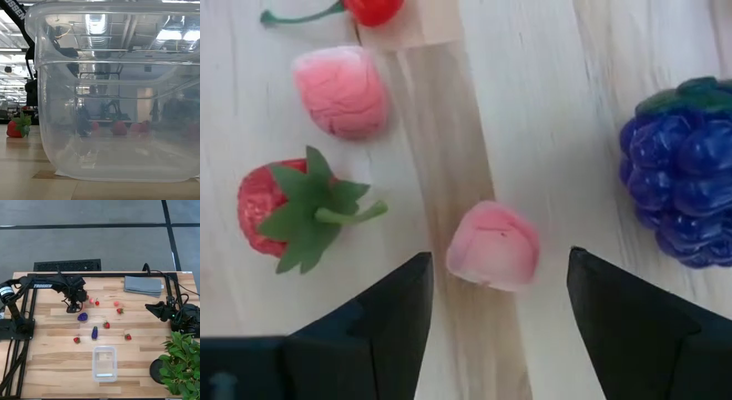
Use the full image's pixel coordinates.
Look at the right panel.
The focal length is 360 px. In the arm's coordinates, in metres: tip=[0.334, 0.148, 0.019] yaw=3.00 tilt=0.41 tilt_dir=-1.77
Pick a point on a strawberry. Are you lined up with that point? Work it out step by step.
Strawberry: pixel (288, 208)
Where the gripper would land: (496, 265)
Gap right in the image ≈ -0.059 m
Gap up in the image ≈ 0.017 m
Image right, in the arm's axes = (cos(yaw), sin(yaw)) = (cos(3.00), sin(3.00)) = (-0.990, 0.141)
Image up, in the arm's axes = (-sin(yaw), cos(yaw)) = (-0.141, -0.990)
Move = gap right × image right + gap up × image up = -0.059 × (-0.990, 0.141) + 0.017 × (-0.141, -0.990) = (0.056, -0.025) m
Target = tip + move = (0.334, 0.148) + (0.056, -0.025) = (0.390, 0.123) m
Distance to move = √(0.056² + (-0.025)²) = 0.061 m
Lined up (within 0.02 m)? 0.061 ≥ 0.02, so no
